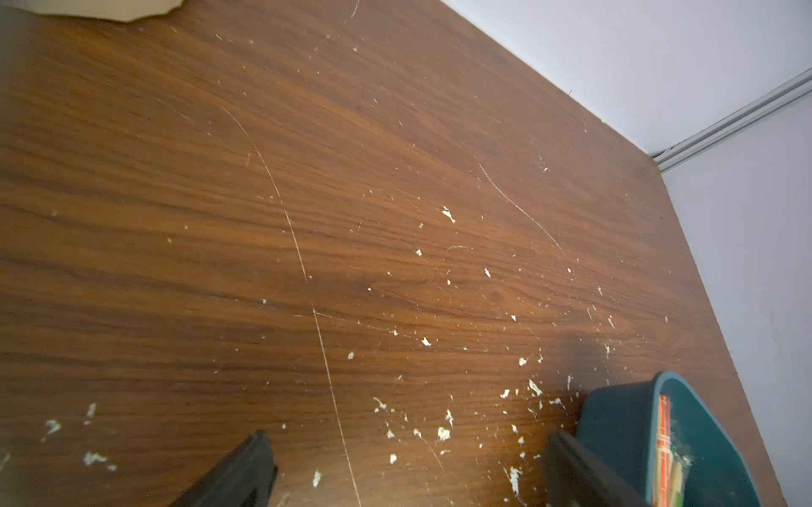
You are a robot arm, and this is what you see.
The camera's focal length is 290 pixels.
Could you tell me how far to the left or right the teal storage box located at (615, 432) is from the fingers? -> With respect to the gripper tips, the lateral displacement of the teal storage box located at (615, 432) is 152 mm right.
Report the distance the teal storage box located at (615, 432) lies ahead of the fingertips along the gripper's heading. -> Projected onto the approach axis, the distance from the fingertips to the teal storage box located at (615, 432) comes to 73 mm.
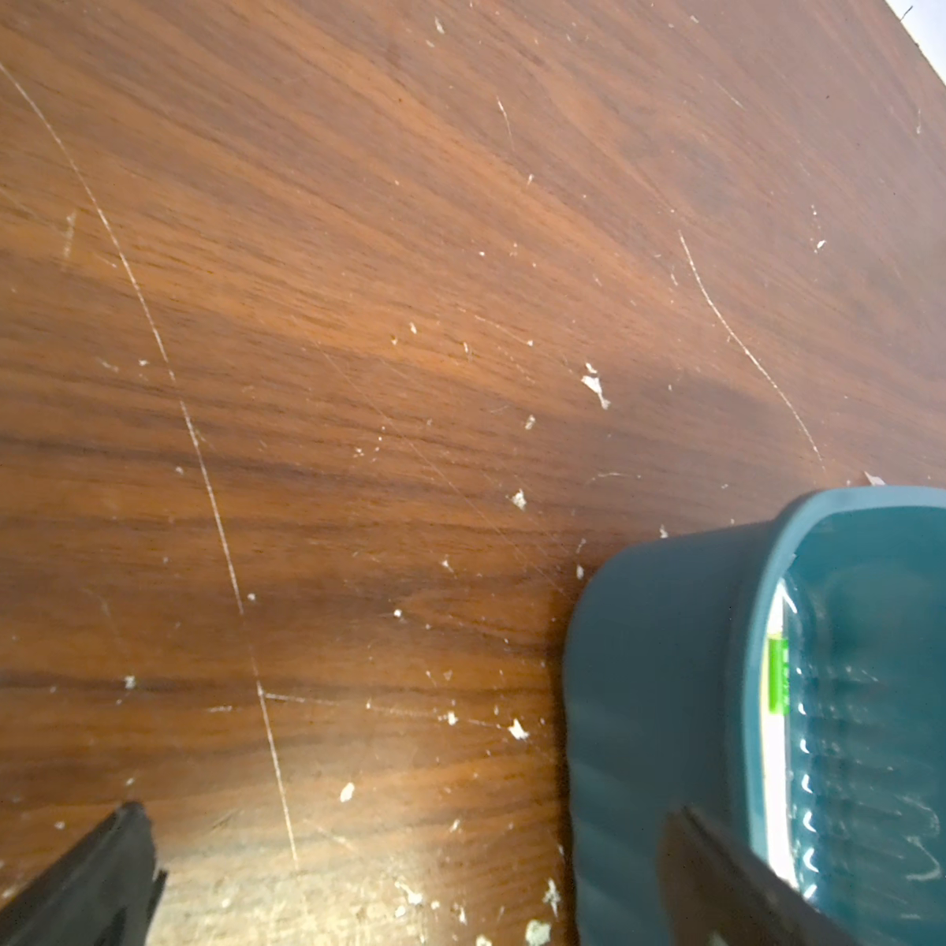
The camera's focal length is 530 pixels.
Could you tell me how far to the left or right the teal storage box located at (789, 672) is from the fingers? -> With respect to the gripper tips, the lateral displacement of the teal storage box located at (789, 672) is 160 mm right.
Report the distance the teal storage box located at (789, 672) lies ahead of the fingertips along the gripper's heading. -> Projected onto the approach axis, the distance from the fingertips to the teal storage box located at (789, 672) comes to 105 mm.
